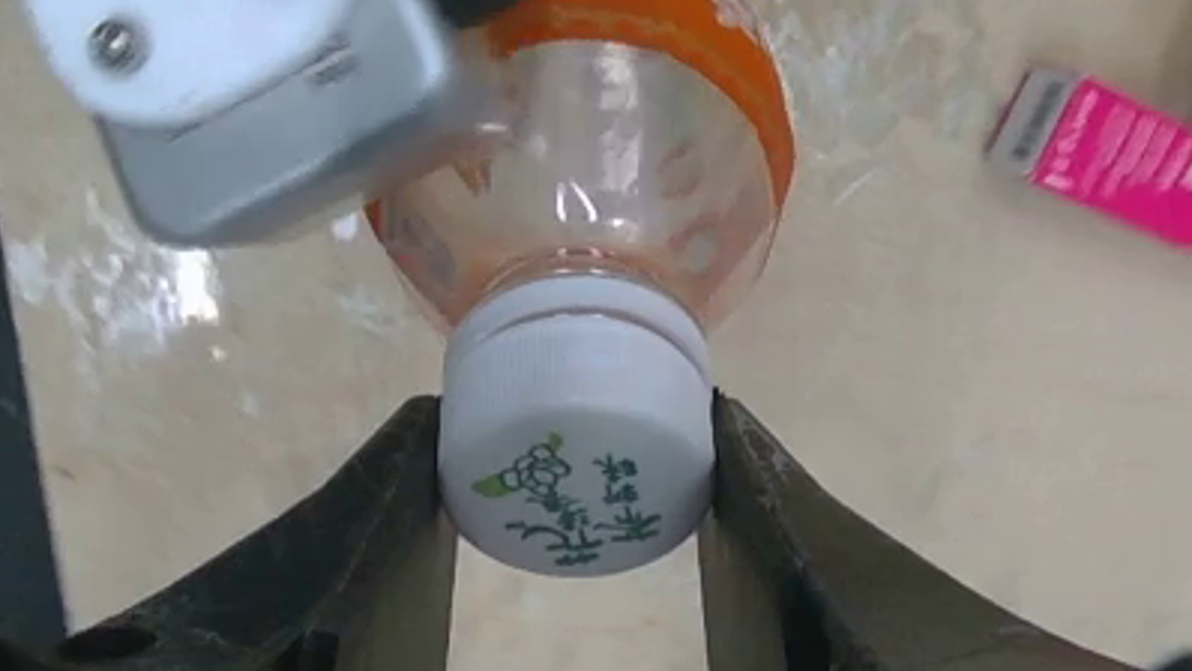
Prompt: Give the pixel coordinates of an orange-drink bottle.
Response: 645,154

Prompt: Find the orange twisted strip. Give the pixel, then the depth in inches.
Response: I can't see the orange twisted strip here.

